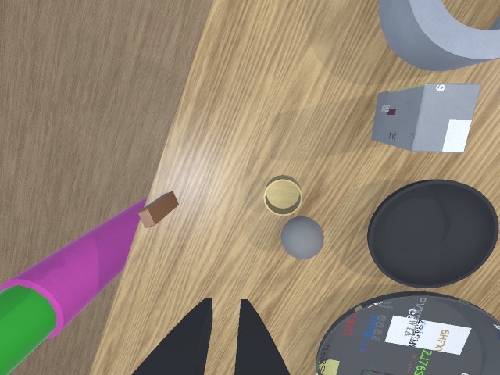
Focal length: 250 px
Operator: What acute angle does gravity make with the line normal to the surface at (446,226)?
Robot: 2 degrees
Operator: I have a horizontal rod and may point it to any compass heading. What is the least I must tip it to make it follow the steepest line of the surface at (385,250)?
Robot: 33 degrees
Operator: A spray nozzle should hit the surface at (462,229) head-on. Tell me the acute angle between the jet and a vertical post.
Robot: 33 degrees
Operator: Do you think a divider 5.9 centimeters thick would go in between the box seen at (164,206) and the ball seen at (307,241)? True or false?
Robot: true
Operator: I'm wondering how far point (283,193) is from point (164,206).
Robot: 11.4 centimeters
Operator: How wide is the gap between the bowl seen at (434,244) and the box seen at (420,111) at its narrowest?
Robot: 3.2 centimeters
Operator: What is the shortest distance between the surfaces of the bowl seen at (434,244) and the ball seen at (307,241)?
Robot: 3.8 centimeters
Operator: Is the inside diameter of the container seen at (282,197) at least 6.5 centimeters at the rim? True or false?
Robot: false
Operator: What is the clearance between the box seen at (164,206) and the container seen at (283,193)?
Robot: 9.2 centimeters
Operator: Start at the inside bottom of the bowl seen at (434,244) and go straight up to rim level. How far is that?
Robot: 2.3 centimeters
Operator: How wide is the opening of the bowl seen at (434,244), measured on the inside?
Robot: 9.6 centimeters
